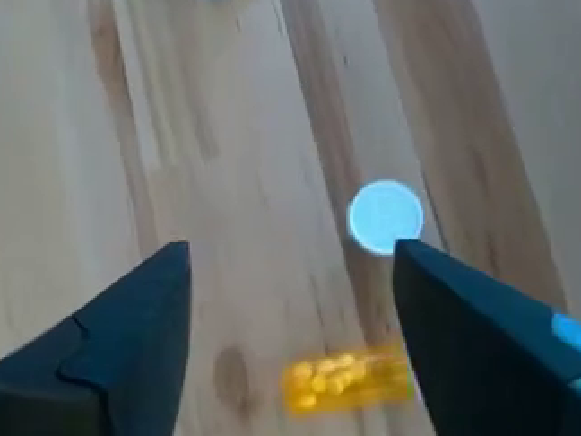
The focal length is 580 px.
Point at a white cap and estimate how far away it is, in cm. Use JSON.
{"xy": [384, 214], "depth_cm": 21.1}
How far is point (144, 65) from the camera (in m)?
0.306
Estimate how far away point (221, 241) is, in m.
0.284
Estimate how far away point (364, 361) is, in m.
0.258
